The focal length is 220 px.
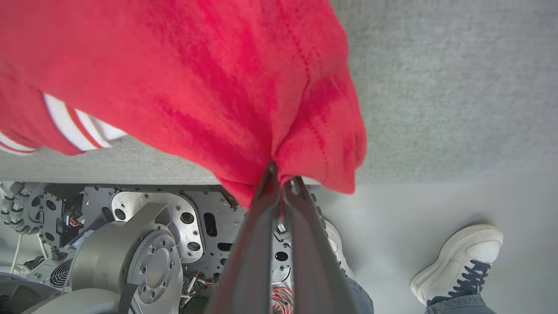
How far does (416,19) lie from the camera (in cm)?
8.3

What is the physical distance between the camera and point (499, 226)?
1.532 feet

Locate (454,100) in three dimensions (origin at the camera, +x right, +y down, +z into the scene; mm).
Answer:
(82, -25, 97)

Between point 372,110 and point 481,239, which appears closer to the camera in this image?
point 372,110

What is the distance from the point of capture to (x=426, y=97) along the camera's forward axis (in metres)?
0.097

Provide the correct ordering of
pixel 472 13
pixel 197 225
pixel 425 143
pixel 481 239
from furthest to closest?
pixel 481 239 → pixel 197 225 → pixel 425 143 → pixel 472 13

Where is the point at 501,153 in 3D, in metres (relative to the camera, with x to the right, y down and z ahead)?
(0.125, 0.000, 0.113)

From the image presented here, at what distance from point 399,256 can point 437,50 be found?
1.955ft

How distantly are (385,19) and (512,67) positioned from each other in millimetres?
63

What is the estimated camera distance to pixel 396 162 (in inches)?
4.73

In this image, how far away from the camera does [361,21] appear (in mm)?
85

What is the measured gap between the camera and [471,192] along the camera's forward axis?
1.469 feet

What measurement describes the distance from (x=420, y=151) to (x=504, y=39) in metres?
0.058

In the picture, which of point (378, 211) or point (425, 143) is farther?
point (378, 211)

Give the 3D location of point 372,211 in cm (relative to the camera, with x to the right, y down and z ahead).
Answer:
(22.0, 13.3, 49.1)

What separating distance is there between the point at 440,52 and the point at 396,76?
0.019 m

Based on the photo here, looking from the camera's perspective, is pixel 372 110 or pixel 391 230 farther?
pixel 391 230

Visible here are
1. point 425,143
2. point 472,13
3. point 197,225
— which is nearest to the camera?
point 472,13

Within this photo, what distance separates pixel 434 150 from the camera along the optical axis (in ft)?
0.368

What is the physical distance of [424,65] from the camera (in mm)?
91

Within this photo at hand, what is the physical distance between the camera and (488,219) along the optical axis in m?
0.465

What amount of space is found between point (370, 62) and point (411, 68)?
1.9cm

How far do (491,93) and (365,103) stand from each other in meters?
0.058
